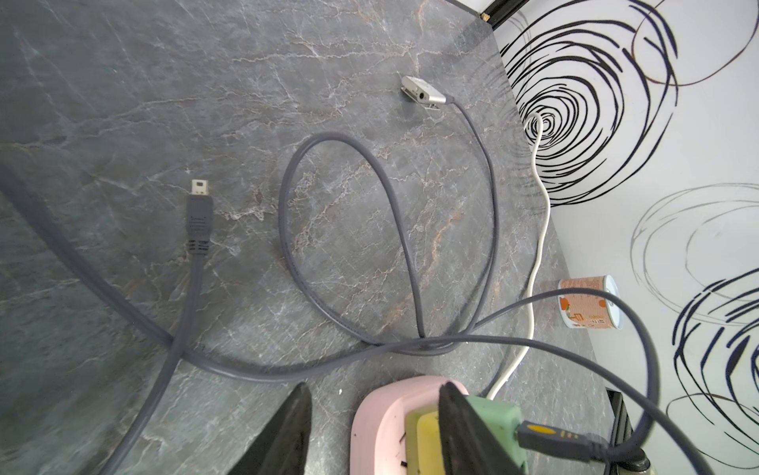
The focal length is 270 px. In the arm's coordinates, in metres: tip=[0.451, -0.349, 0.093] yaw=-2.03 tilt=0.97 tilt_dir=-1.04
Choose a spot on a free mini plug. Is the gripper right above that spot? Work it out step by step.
Free mini plug: at (199, 206)
Spot straight below the gripper: (289, 365)
Error right in the picture ≈ -0.058 m
Error up in the picture ≈ 0.079 m
Picture right, in the arm's axes = (cos(yaw), sin(yaw)) = (cos(-2.03), sin(-2.03)) = (-0.443, -0.896)
Picture up, in the arm's axes = (-sin(yaw), cos(yaw)) = (0.896, -0.443)
Move = error right × picture right + error up × picture up = -0.058 × (-0.443, -0.896) + 0.079 × (0.896, -0.443) = (0.096, 0.017) m
New position = tip + move = (0.451, -0.349) + (0.096, 0.017) = (0.547, -0.332) m
Length of the move = √(0.096² + 0.017²) = 0.097 m
Lined up (within 0.02 m)? 0.097 ≥ 0.02, so no
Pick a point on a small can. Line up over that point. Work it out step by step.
Small can: at (586, 302)
Spot straight below the gripper: (289, 365)
Error right in the picture ≈ 0.431 m
Error up in the picture ≈ 0.051 m
Picture right, in the arm's axes = (cos(yaw), sin(yaw)) = (cos(-2.03), sin(-2.03)) = (-0.443, -0.896)
Picture up, in the arm's axes = (-sin(yaw), cos(yaw)) = (0.896, -0.443)
Move = error right × picture right + error up × picture up = 0.431 × (-0.443, -0.896) + 0.051 × (0.896, -0.443) = (-0.145, -0.409) m
New position = tip + move = (0.451, -0.349) + (-0.145, -0.409) = (0.306, -0.758) m
Length of the move = √((-0.145)² + (-0.409)²) = 0.434 m
Lined up before the move (within 0.02 m)? 0.434 ≥ 0.02, so no
